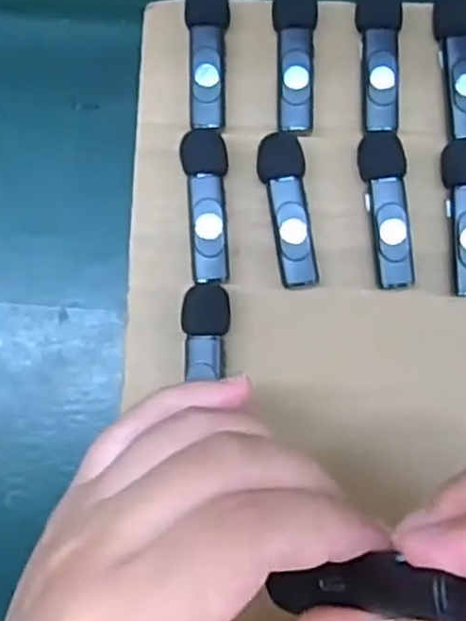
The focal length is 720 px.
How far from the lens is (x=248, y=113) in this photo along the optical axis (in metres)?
0.308

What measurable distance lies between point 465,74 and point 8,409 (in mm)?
255

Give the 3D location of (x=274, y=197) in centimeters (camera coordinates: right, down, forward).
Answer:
(1.7, -4.7, 29.4)

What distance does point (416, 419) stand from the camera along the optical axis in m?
0.301

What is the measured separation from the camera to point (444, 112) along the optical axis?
12.02 inches

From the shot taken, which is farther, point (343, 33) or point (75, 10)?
point (75, 10)

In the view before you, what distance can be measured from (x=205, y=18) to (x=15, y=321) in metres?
0.168

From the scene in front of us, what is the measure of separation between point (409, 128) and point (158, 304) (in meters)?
0.134

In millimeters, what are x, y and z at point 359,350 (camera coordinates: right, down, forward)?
(53, 16, 303)

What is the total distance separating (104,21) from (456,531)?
0.301 metres

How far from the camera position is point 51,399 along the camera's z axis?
0.346 metres

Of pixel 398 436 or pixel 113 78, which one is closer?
pixel 398 436

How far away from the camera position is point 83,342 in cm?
34.8

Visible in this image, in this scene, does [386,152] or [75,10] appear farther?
[75,10]

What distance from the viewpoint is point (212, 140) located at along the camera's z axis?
0.297 metres

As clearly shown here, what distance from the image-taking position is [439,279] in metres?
0.305

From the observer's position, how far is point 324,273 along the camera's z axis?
304mm

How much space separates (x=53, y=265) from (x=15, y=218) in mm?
30

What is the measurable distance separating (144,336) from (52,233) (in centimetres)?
8.5

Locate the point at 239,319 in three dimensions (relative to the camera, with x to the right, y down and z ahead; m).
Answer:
(0.003, 0.004, 0.296)

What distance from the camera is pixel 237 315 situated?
0.296 metres
